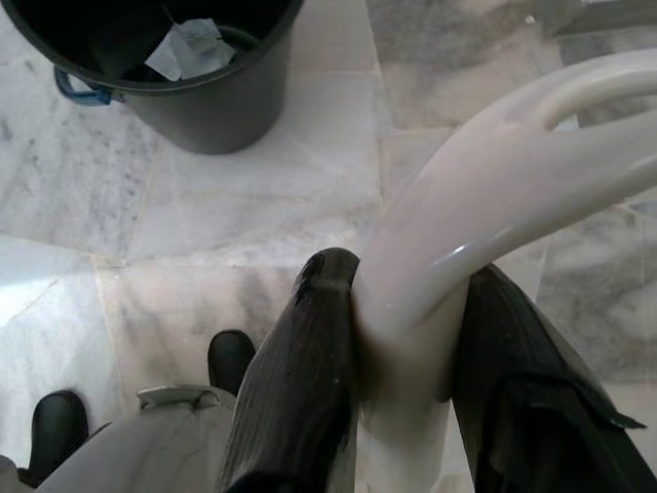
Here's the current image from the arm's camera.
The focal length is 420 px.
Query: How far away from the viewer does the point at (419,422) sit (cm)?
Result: About 8 centimetres.
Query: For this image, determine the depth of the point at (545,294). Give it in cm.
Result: I'd estimate 67 centimetres.
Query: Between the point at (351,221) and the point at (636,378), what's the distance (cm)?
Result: Around 53 centimetres.
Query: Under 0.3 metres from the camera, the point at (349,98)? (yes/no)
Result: no
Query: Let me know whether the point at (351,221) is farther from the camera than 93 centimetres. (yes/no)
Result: no
